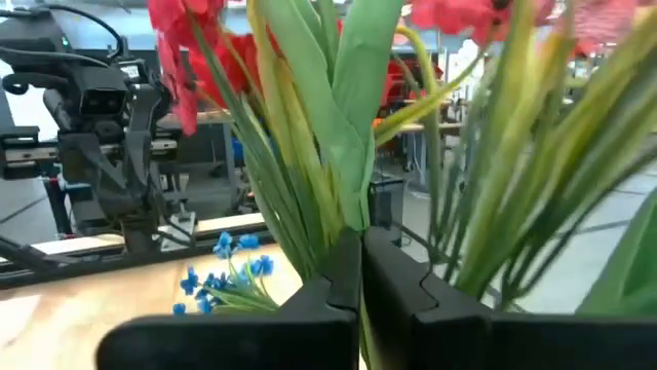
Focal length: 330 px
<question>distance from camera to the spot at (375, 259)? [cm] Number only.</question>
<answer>8.4</answer>
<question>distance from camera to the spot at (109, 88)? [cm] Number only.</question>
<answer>36.5</answer>
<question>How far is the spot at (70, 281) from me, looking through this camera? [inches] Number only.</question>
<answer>21.5</answer>
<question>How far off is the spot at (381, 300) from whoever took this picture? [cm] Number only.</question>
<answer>7.8</answer>
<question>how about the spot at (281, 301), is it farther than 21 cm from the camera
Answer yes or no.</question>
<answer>yes</answer>
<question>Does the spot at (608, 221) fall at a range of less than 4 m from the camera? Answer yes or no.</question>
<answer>yes</answer>
